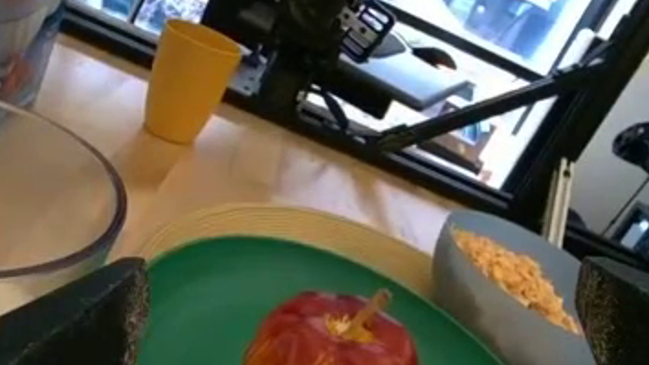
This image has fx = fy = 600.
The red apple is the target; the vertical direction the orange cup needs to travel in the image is down.
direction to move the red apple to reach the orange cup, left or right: left
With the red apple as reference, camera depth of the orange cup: farther.
